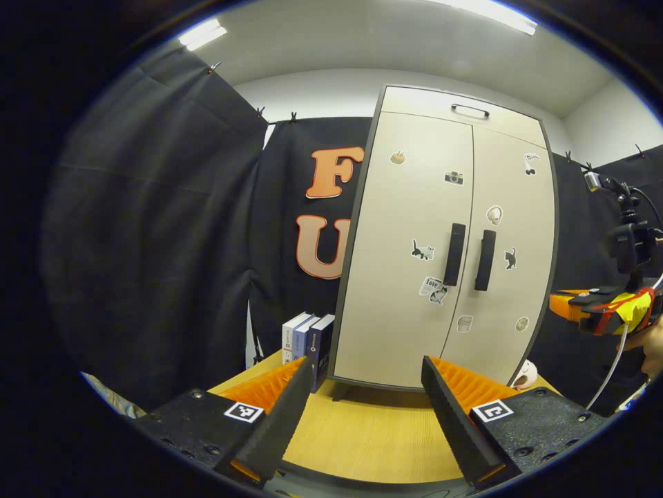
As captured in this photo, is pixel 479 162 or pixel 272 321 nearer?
pixel 479 162

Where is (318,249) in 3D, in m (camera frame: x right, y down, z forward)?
(-0.061, 0.002, 1.047)

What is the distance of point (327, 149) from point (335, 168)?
0.148 meters

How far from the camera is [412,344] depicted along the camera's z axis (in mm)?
459

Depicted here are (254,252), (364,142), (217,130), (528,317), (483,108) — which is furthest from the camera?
(254,252)

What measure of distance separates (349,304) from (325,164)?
0.839 m

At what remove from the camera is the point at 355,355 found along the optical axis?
499 mm

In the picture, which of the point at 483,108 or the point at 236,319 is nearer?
the point at 483,108

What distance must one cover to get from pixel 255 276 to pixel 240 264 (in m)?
0.116

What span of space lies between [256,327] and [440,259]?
1.076 metres

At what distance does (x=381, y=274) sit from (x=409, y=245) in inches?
3.85

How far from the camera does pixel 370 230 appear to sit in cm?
49.2

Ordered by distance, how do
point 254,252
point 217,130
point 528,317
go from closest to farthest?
point 528,317 → point 217,130 → point 254,252

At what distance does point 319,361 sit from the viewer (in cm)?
57.6

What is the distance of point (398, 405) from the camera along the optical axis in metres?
0.493

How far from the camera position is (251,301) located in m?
1.119

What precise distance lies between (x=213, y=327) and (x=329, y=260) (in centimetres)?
67.9

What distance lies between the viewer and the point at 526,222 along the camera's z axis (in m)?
0.374

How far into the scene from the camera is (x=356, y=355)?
0.499 m

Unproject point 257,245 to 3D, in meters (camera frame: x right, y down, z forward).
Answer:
(-0.383, -0.019, 1.102)

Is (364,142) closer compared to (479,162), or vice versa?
(479,162)

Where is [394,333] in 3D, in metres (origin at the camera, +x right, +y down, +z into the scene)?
(0.142, 0.227, 0.473)

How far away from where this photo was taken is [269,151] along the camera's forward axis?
1.109m
